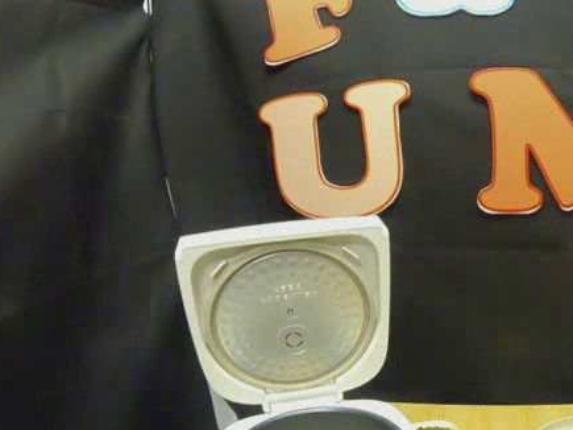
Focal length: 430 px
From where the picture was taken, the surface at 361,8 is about 32.0 inches away.
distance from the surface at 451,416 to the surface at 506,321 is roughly 9.0 inches
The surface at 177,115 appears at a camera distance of 41.8 inches.
